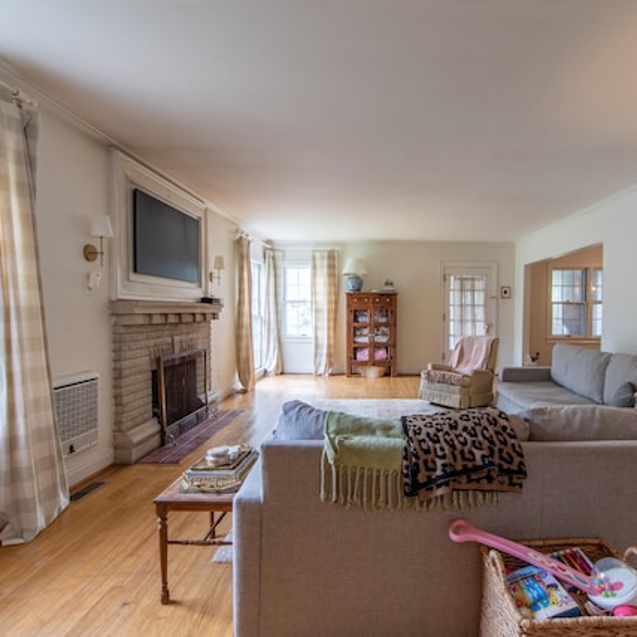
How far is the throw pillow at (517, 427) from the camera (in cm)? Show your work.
Edges: (515, 414), (526, 441)
Real size ≈ 10.9 cm
Apparent size = sqrt((526 - 515)^2 + (441 - 414)^2) = 29 px
Focal length ≈ 420 px
Distance from the camera = focal length * real size / apparent size = 420 * 10.9 / 29 = 157.9 cm
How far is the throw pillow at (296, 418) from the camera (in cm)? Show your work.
Edges: (278, 420), (325, 420)
Real size ≈ 18.0 cm
Apparent size = 325 - 278 = 47 px
Distance from the camera = focal length * real size / apparent size = 420 * 18.0 / 47 = 160.9 cm
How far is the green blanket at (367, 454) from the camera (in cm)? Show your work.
Edges: (362, 416), (362, 507)
Real size ≈ 30.6 cm
Apparent size = 507 - 416 = 91 px
Distance from the camera = focal length * real size / apparent size = 420 * 30.6 / 91 = 141.2 cm
